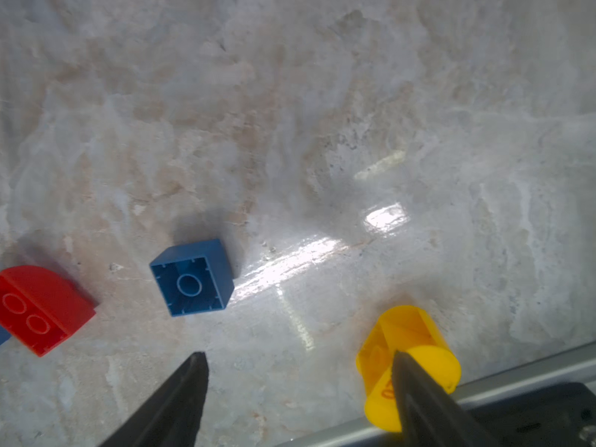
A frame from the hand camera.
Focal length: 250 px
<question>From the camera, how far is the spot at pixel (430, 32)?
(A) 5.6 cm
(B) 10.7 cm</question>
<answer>B</answer>
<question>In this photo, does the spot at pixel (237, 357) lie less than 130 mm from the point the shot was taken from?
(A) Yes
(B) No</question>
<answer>B</answer>
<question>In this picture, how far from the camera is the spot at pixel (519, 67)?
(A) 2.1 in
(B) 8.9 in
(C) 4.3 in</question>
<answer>C</answer>
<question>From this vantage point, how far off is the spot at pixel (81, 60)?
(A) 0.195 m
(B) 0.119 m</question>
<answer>B</answer>
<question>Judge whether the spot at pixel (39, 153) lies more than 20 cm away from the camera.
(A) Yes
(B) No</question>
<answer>B</answer>
